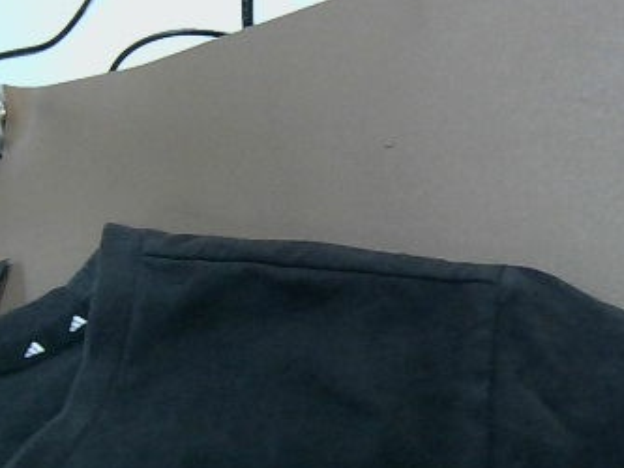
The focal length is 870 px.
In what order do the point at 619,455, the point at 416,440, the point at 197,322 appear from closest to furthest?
1. the point at 619,455
2. the point at 416,440
3. the point at 197,322

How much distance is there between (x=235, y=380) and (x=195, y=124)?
0.369ft

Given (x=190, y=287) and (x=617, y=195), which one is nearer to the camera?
(x=617, y=195)

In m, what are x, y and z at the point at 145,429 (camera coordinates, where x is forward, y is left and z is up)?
(0.287, 0.055, -0.065)

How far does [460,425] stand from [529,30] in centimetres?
14.8

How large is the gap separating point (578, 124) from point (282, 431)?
14.1 cm

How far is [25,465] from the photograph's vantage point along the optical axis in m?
0.294

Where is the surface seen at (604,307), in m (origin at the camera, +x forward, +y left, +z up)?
(0.251, -0.087, -0.022)

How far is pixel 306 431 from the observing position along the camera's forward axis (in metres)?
0.267

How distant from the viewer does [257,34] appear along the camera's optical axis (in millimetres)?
357

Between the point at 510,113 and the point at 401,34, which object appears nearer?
the point at 510,113

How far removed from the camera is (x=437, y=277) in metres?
0.271

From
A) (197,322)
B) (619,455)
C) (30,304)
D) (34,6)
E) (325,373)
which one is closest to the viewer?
(619,455)

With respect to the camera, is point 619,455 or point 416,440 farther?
point 416,440

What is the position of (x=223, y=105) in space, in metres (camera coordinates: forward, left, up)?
(0.346, 0.034, 0.050)

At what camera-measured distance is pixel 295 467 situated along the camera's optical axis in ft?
0.863

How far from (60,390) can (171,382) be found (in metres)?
0.044

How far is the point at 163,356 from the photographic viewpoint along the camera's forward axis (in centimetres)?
29.7

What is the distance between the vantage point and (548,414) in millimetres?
242

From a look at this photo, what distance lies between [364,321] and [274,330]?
31 millimetres

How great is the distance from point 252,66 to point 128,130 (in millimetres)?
56

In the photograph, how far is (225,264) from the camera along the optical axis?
0.299 m

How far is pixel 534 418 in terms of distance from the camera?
0.795 ft
